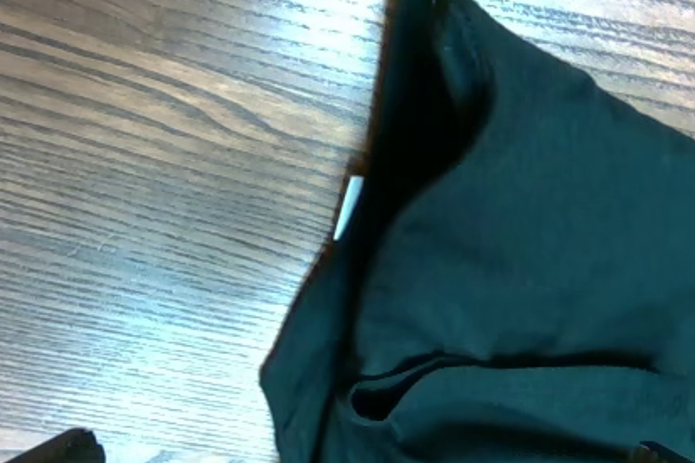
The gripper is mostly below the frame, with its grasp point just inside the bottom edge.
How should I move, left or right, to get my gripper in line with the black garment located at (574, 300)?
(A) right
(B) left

A

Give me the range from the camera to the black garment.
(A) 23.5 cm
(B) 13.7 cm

A

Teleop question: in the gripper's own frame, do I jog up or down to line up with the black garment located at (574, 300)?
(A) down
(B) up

A

